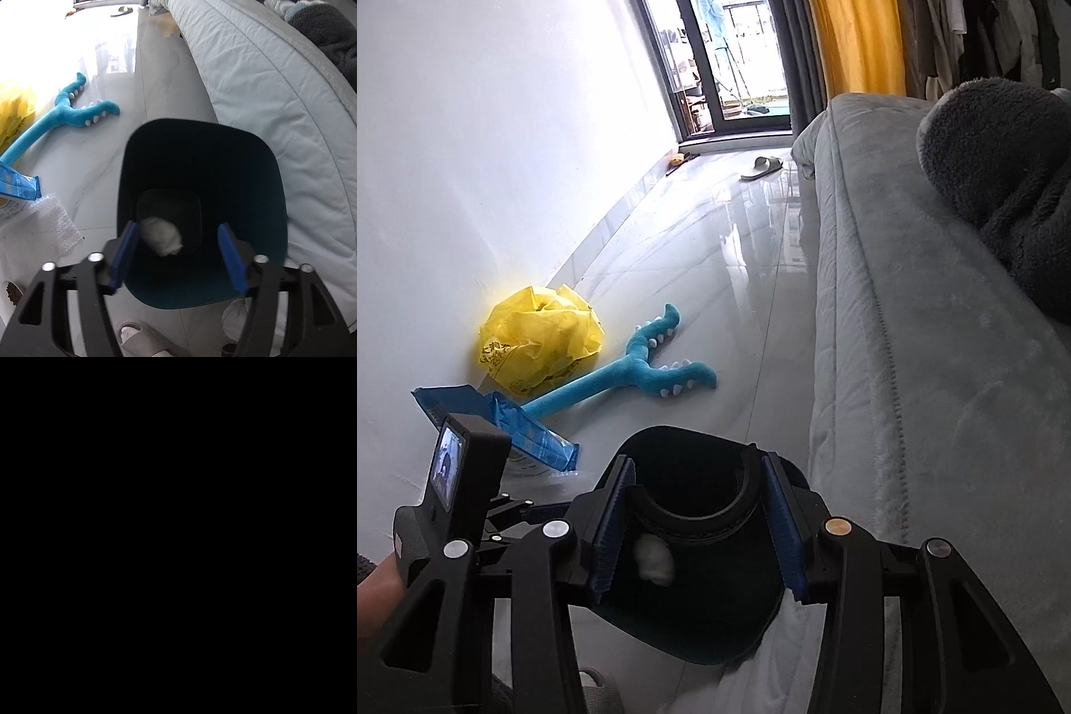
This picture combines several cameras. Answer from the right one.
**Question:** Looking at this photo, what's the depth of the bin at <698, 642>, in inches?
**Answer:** 9.2 inches

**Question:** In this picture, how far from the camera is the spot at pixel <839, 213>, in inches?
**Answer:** 14.6 inches

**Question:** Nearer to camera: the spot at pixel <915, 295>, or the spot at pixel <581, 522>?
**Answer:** the spot at pixel <581, 522>

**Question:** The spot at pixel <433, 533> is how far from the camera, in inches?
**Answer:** 5.3 inches

